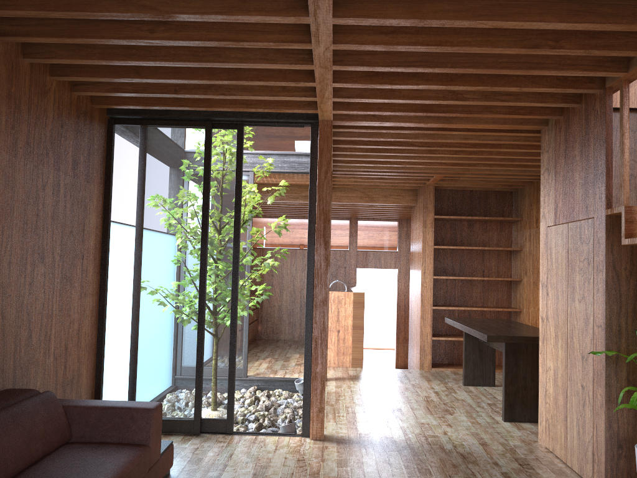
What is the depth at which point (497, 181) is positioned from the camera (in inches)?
260

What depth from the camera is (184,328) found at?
3997 mm

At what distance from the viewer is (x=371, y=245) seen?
9.47m

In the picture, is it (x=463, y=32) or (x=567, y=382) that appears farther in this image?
(x=567, y=382)

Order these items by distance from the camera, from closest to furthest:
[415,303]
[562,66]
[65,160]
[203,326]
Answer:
1. [562,66]
2. [65,160]
3. [203,326]
4. [415,303]

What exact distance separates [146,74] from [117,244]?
4.48 ft

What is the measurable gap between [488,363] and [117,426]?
13.8 ft

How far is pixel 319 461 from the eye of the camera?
11.4 feet

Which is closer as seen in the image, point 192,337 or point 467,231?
point 192,337

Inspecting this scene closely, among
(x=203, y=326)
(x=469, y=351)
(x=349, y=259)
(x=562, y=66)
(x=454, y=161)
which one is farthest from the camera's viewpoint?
(x=349, y=259)

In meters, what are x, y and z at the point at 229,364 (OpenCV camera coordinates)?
(-0.71, 0.89, 4.01)

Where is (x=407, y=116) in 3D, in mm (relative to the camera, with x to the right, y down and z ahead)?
(581, -919, 4024)

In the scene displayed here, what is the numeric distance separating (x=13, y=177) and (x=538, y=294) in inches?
212

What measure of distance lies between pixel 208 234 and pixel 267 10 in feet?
6.67

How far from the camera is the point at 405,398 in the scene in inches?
207

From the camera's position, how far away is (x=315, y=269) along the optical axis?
3.97m

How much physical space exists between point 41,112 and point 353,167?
11.1ft

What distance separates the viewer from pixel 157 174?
13.3 feet

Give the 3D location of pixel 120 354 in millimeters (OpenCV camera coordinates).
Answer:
(-1494, 812, 3989)

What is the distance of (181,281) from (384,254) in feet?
18.9

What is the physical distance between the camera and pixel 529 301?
661 centimetres

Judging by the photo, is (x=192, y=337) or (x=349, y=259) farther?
(x=349, y=259)

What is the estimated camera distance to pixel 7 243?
2859mm
